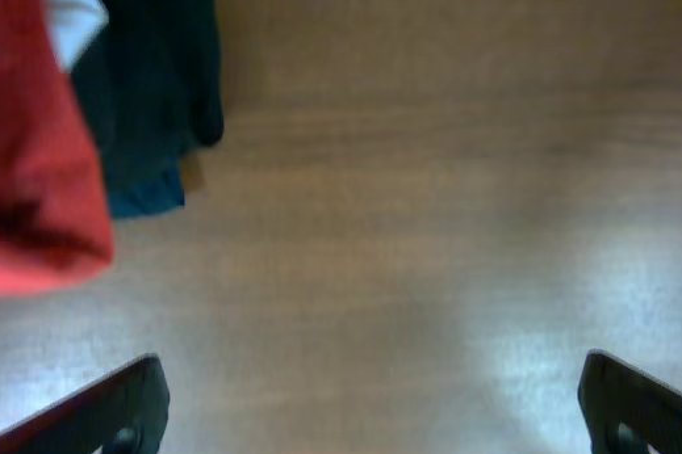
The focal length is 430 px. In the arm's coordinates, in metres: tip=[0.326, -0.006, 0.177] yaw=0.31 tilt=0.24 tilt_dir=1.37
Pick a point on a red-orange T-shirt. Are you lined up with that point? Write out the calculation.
Red-orange T-shirt: at (15, 162)
Where the gripper would land: (341, 207)
Error right in the image ≈ -0.111 m
Error up in the image ≈ 0.042 m
Image right, in the arm's axes = (cos(yaw), sin(yaw)) = (cos(0.31), sin(0.31)) = (0.952, 0.305)
Image up, in the arm's axes = (-sin(yaw), cos(yaw)) = (-0.305, 0.952)
Move = error right * image right + error up * image up = -0.111 * (0.952, 0.305) + 0.042 * (-0.305, 0.952) = (-0.118, 0.006) m
New position = tip + move = (0.326, -0.006) + (-0.118, 0.006) = (0.208, 0.000) m
Length of the move = sqrt((-0.118)^2 + 0.006^2) = 0.118 m
Lined up (within 0.02 m)? 0.118 >= 0.02, so no
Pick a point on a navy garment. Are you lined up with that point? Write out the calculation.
Navy garment: at (154, 109)
Where the gripper would land: (341, 207)
Error right in the image ≈ -0.093 m
Error up in the image ≈ 0.060 m
Image right, in the arm's axes = (cos(yaw), sin(yaw)) = (cos(0.31), sin(0.31)) = (0.952, 0.305)
Image up, in the arm's axes = (-sin(yaw), cos(yaw)) = (-0.305, 0.952)
Move = error right * image right + error up * image up = -0.093 * (0.952, 0.305) + 0.060 * (-0.305, 0.952) = (-0.107, 0.029) m
New position = tip + move = (0.326, -0.006) + (-0.107, 0.029) = (0.219, 0.023) m
Length of the move = sqrt((-0.107)^2 + 0.029^2) = 0.111 m
Lined up (within 0.02 m)? 0.111 >= 0.02, so no
